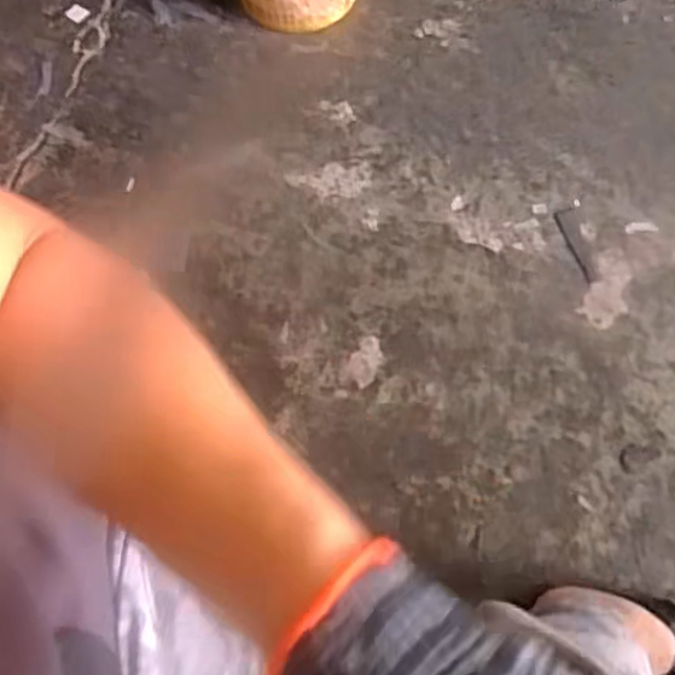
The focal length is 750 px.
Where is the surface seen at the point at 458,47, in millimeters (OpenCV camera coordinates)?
(191, -462, 1142)

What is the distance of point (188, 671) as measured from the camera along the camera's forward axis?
405 mm

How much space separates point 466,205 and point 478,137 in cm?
12.7

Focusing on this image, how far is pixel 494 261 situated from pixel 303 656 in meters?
0.847

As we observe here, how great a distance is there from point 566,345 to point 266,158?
0.500m

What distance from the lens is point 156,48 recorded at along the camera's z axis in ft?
3.847

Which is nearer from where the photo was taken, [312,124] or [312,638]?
[312,638]

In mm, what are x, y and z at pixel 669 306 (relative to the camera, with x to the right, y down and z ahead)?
(426, -45, 960)

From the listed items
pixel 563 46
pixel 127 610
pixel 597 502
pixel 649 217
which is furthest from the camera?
pixel 563 46

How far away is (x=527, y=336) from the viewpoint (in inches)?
37.56

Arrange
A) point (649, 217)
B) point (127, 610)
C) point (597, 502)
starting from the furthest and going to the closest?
point (649, 217) > point (597, 502) > point (127, 610)

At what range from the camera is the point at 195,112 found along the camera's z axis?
1.155m

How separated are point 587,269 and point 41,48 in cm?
90.1

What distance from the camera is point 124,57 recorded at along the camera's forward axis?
1.150m

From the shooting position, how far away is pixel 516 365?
3.085 feet

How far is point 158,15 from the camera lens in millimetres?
1203

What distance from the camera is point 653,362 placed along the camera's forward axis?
93.2cm

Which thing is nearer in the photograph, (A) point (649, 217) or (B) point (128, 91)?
(A) point (649, 217)

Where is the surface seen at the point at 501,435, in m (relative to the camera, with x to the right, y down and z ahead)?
(0.196, 0.111, 0.910)

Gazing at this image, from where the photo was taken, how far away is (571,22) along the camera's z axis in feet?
3.737

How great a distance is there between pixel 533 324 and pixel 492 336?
0.184 ft

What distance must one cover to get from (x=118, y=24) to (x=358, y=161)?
48.3cm

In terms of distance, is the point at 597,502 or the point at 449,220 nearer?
the point at 597,502
